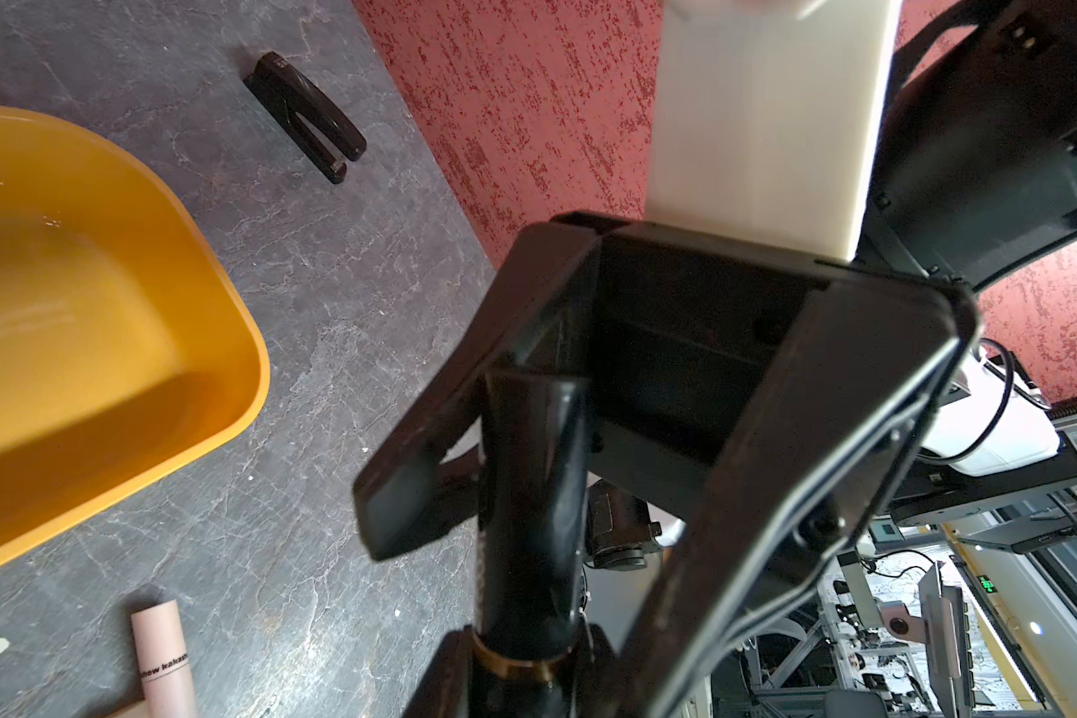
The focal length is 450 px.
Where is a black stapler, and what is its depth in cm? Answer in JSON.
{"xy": [310, 117], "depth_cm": 41.3}
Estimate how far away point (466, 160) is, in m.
0.70
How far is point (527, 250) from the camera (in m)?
0.11
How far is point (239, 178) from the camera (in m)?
0.37
